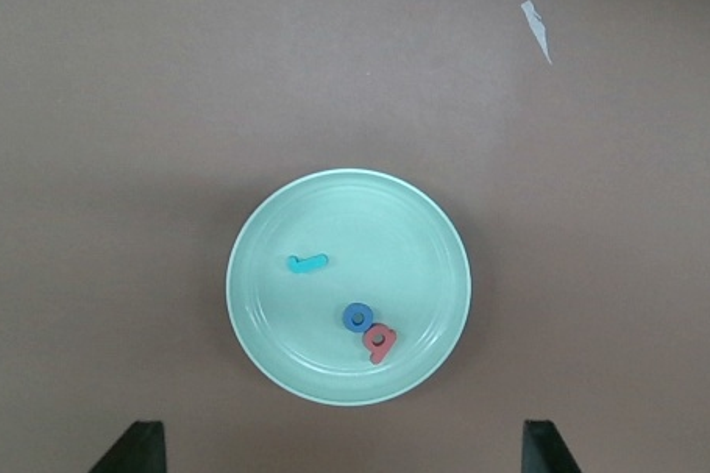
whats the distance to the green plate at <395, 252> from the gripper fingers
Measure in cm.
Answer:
Close to 34.7 cm.
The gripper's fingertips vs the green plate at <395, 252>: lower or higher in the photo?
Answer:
The gripper's fingertips are lower in the photo.
